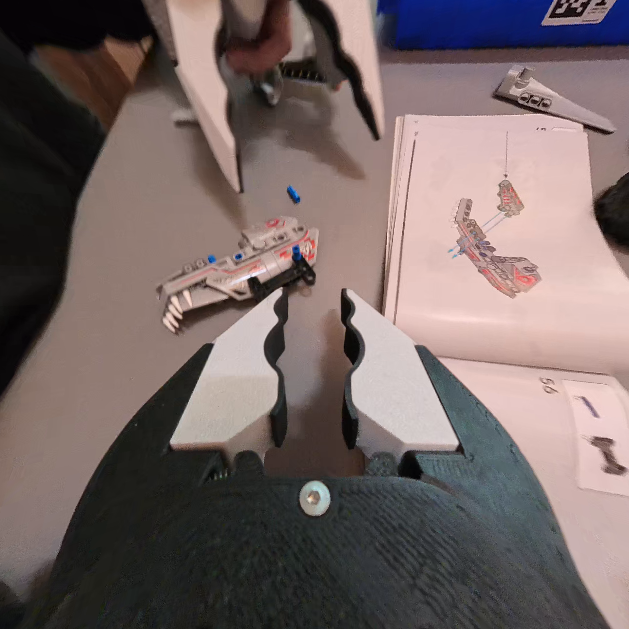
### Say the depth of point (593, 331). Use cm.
I'd estimate 13.5 cm.

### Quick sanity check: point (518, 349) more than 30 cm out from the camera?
No.

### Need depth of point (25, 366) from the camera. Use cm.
Estimated at 20.1 cm.

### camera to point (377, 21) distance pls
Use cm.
Close to 25.5 cm.

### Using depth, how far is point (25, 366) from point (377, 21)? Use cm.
Roughly 43.2 cm.

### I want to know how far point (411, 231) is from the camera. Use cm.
The depth is 18.5 cm.

